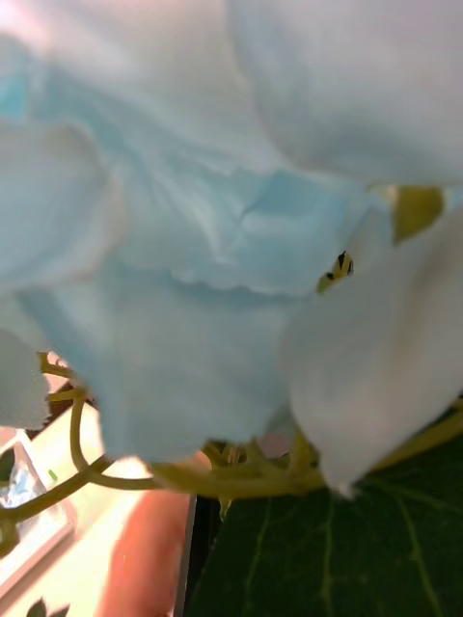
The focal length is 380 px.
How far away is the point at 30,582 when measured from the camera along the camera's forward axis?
64.8 cm

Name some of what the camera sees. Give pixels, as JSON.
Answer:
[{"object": "blue flower", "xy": [222, 222]}]

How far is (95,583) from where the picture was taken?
1.946ft

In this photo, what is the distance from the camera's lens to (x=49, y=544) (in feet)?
2.176

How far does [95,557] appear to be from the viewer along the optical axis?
0.633m

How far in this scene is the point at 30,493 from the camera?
0.747 meters

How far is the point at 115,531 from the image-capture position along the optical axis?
0.662 meters

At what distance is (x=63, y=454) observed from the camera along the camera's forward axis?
92.9cm

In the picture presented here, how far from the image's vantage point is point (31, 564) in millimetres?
648
